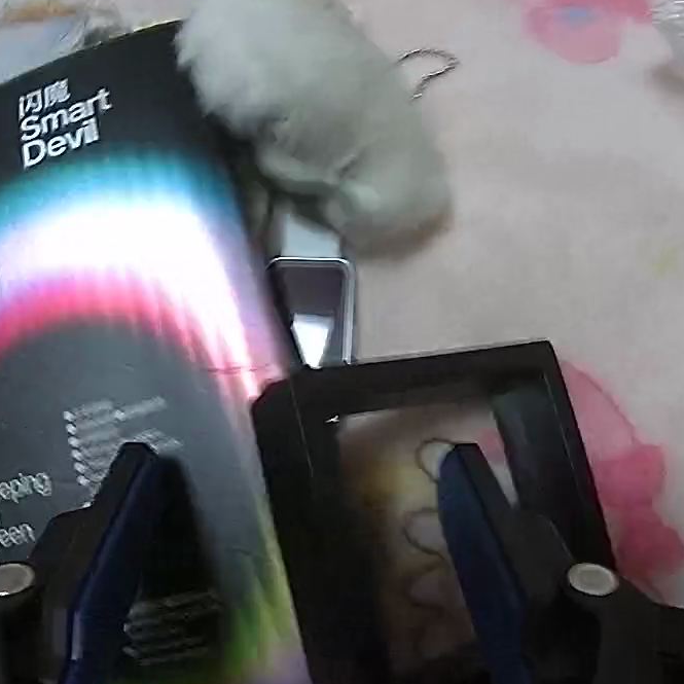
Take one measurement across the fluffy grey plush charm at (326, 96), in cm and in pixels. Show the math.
Real size ≈ 4.2 cm
Edges: (253, 168), (378, 45)
Size in the image = sqrt((378 - 253)^2 + (168 - 45)^2) = 175 px
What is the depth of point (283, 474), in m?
0.111
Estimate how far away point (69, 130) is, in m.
0.148
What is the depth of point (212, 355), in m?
0.125
